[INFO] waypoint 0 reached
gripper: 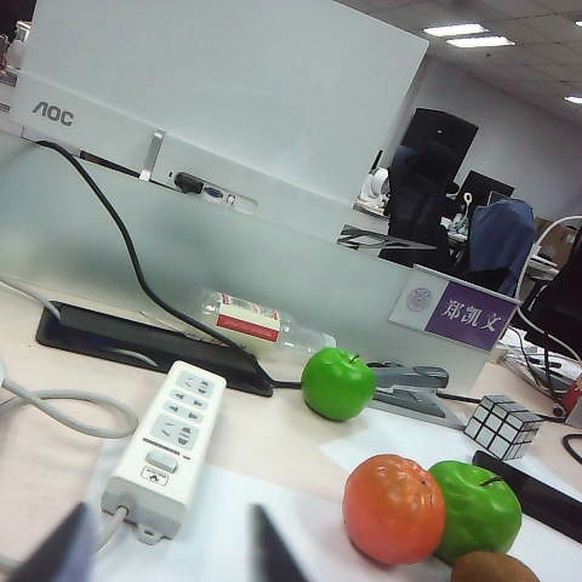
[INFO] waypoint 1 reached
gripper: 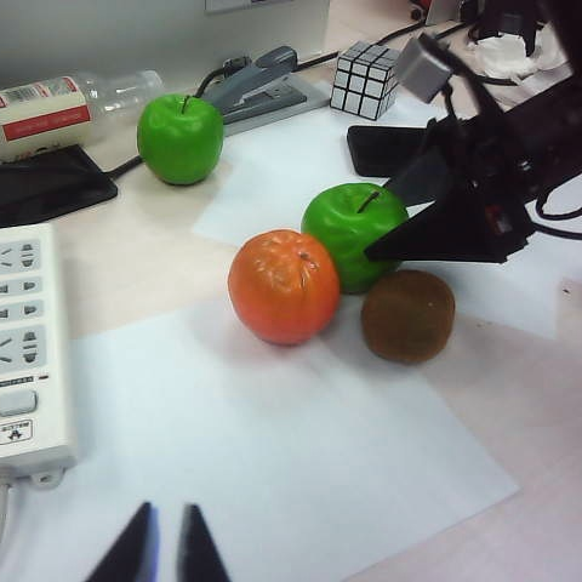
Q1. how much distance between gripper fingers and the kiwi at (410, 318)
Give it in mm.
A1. 296

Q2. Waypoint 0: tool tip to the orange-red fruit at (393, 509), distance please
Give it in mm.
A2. 349

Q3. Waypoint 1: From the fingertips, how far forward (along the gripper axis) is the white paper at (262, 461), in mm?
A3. 177

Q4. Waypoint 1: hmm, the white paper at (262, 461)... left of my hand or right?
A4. right

